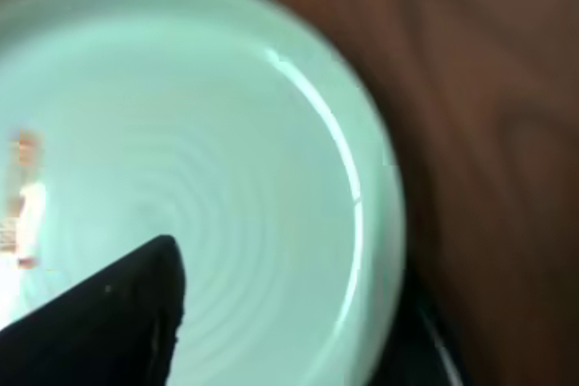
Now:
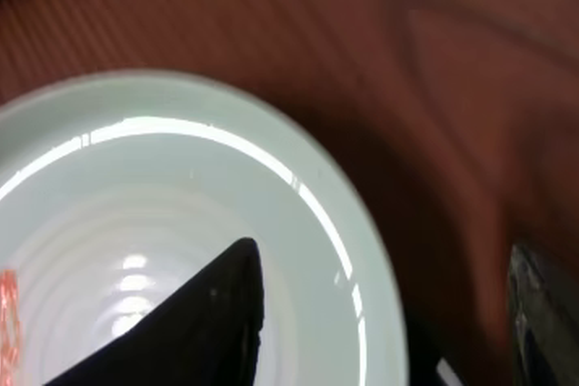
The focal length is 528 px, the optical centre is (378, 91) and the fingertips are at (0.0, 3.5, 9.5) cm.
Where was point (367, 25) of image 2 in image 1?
out of view
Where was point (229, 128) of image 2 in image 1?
[268, 46]
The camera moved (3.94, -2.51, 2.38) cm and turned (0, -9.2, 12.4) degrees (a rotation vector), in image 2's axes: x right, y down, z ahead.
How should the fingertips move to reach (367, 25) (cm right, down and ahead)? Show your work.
Match in image 1: out of view, so can't triangulate
Estimated depth ≈ 24.7 cm
Right of the camera = (x - centre x) * depth / focal length = (367 - 378) * 24.7 / 528 = -0.5 cm
Down from the camera = (y - centre y) * depth / focal length = (25 - 91) * 24.7 / 528 = -3.1 cm
Offset = (right, down, depth) - fingertips = (-0.5, -3.1, 24.7) - (0.0, 3.5, 9.5) = (-0.5, -6.6, 15.2) cm
Between the fingers? no
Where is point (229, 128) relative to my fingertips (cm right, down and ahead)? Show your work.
Match in image 1: (268, 46)
Lens distortion: small
With the camera's turn undone = (268, 46) rotated by (0, 9.2, -12.4) degrees = (347, 62)
Parallax in x = 347 - 229 = 118 px
Pixels from centre = 347 - 378 = -31 px
Depth = (focal length * move right - pixels from centre * move ahead) / parallax = (528 * 3.94 - (-31) * 2.38) / 118 = (2080.32 - (-73.78)) / 118 = 2154.1 / 118 = 18.3 cm
Right of the camera = (x - centre x) * depth / focal length = (229 - 378) * 18.3 / 528 = -5.2 cm
Down from the camera = (y - centre y) * depth / focal length = (128 - 91) * 18.3 / 528 = 1.3 cm
Offset = (right, down, depth) - fingertips = (-5.2, 1.3, 18.3) - (0.0, 3.5, 9.5) = (-5.2, -2.2, 8.8) cm
Between the fingers? no
